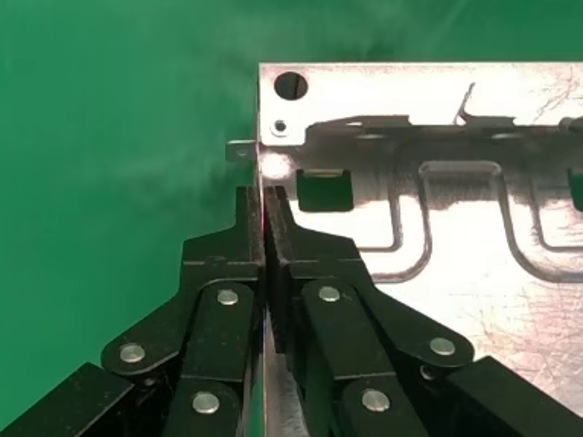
<question>Say the depth of point 2,93. Answer in inches.</question>
<answer>About 7.5 inches</answer>
<question>the depth at point 76,206 in inches?</question>
<answer>About 7.6 inches</answer>
<question>Depth estimate for point 359,185, please. Answer in inches.</question>
<answer>About 6.6 inches</answer>
<question>What's the length of the vector from point 76,206 to point 468,146 in inches?</question>
<answer>About 4.4 inches</answer>
